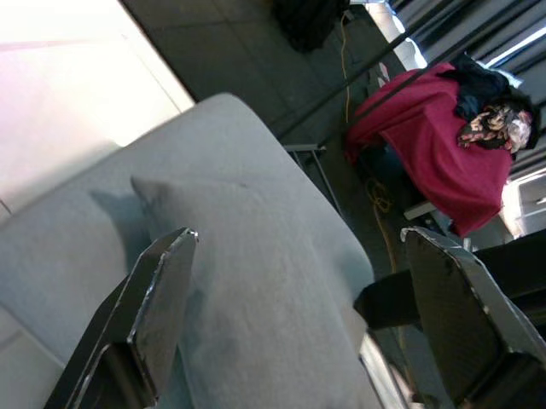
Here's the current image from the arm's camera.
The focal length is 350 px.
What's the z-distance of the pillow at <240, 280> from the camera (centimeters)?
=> 38 centimetres
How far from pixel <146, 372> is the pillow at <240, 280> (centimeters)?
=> 31 centimetres
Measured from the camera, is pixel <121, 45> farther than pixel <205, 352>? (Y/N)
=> Y
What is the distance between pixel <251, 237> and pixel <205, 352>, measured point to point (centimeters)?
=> 14 centimetres
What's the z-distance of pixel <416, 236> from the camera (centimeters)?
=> 11 centimetres
